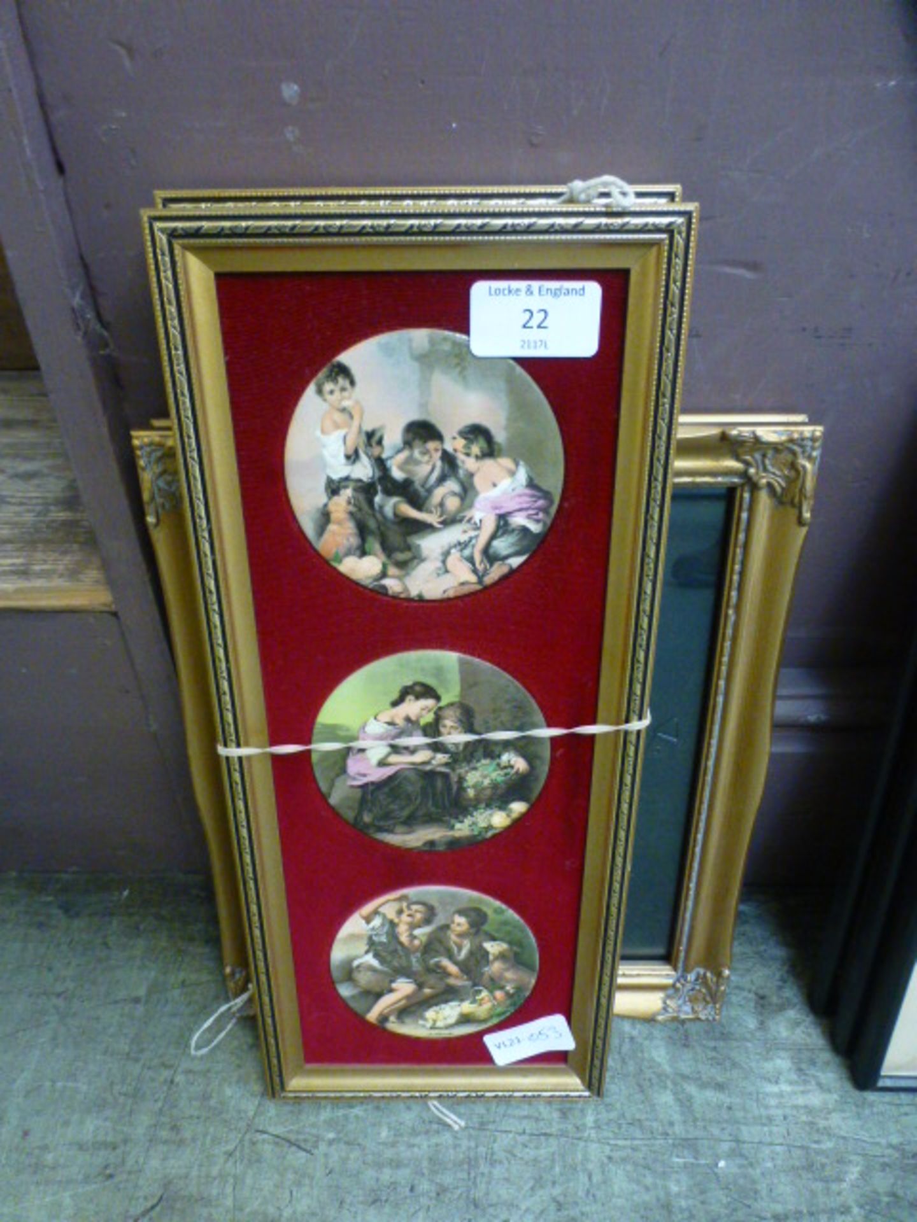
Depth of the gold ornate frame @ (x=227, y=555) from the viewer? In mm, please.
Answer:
It's about 549 mm away.
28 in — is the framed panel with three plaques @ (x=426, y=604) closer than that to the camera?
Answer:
yes
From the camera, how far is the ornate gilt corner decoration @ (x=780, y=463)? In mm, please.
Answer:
Maybe 592 mm.
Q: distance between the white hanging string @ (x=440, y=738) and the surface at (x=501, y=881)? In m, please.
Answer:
Approximately 0.09 m.
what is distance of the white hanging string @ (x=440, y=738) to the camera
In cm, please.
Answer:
It's 59 cm away.
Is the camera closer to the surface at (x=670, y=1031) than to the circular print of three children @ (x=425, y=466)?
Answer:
no
